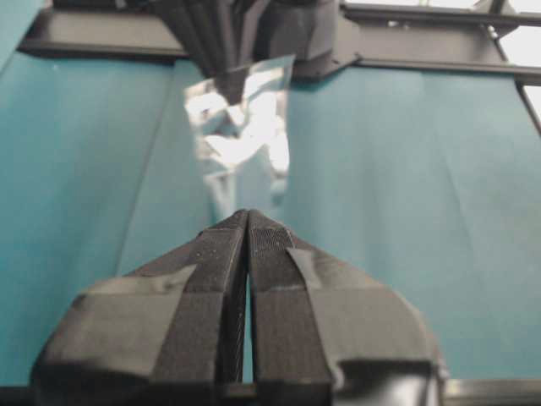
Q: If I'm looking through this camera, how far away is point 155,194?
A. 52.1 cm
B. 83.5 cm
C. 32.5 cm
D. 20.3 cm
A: A
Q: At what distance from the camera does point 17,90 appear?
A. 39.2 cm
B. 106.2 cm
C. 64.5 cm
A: C
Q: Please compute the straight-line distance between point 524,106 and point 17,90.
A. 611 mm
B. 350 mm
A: A
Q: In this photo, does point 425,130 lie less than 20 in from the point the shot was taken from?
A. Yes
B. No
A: B
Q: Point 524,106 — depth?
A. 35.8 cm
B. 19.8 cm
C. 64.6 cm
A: C
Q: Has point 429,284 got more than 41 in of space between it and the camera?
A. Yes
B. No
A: B
